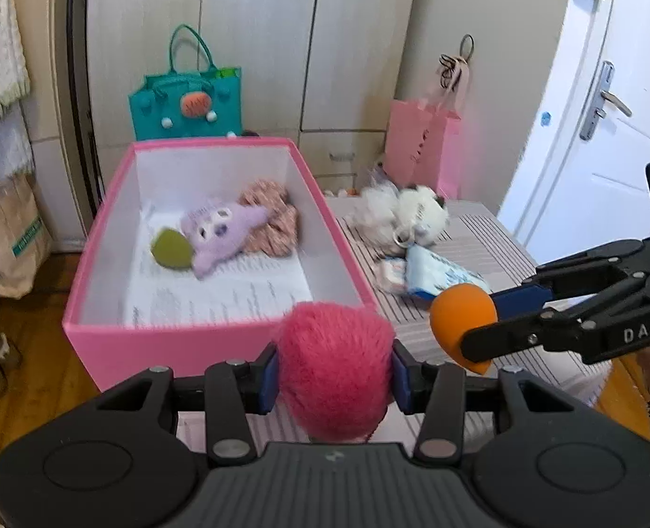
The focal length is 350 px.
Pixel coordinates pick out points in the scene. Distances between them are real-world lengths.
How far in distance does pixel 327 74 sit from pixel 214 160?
0.841m

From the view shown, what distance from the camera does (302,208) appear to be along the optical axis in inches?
15.24

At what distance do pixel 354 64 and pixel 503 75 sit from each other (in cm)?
54.8

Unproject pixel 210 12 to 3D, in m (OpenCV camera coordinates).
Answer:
(-0.341, -0.735, 0.803)

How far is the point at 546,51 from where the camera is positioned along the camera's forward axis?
0.552 meters

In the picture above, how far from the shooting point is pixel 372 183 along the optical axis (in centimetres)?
128.9

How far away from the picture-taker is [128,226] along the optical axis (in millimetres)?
358

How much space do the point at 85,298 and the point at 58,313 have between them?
1.200 m

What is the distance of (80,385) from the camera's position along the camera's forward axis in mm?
868

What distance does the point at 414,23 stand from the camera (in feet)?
3.392

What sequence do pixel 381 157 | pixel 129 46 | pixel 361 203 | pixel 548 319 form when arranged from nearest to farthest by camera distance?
1. pixel 548 319
2. pixel 361 203
3. pixel 129 46
4. pixel 381 157

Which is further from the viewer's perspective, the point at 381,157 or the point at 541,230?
the point at 381,157

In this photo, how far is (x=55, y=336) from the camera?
3.188ft

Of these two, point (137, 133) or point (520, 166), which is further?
point (137, 133)

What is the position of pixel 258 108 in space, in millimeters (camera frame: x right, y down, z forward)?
(-219, -512, 1070)

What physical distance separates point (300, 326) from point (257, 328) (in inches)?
3.09

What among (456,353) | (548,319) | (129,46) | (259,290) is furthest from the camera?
(129,46)

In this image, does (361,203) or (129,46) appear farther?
(129,46)

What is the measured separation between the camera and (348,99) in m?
1.156

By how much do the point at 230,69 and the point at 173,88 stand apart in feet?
0.704

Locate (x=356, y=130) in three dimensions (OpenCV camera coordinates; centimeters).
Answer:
(11.5, -50.0, 125.5)

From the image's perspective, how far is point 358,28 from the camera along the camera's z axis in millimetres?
984

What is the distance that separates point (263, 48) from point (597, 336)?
1.124 m
